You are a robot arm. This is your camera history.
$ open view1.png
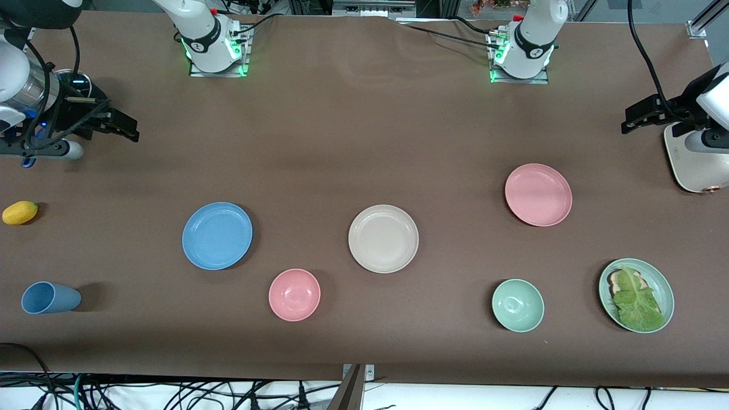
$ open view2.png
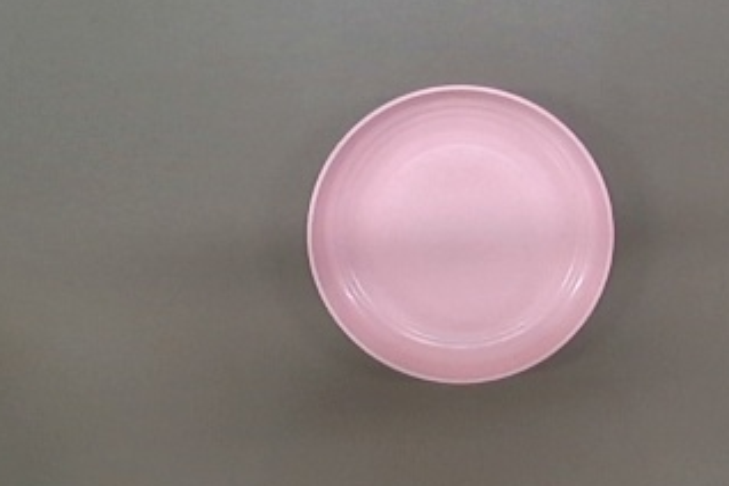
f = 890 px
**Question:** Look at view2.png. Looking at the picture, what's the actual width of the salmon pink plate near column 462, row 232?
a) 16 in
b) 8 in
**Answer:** b)

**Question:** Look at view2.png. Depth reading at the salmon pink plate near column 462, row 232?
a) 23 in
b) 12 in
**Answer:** a)

